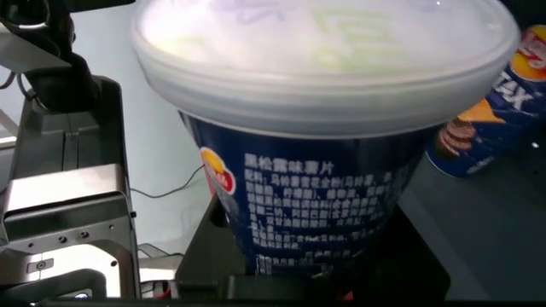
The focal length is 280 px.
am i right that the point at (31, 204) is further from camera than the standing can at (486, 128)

yes

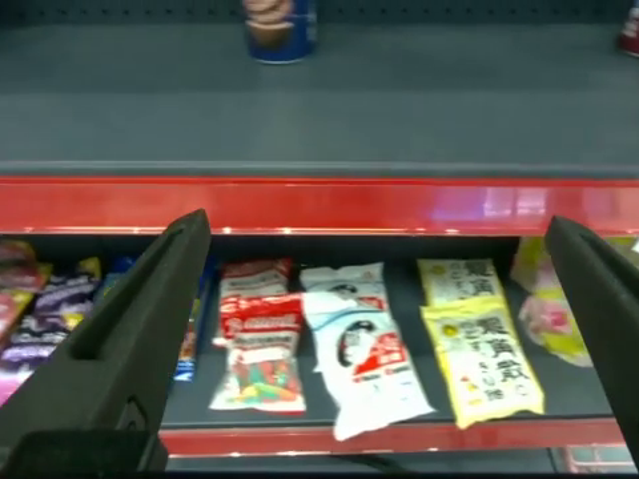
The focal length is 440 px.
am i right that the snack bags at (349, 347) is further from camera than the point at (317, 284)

no

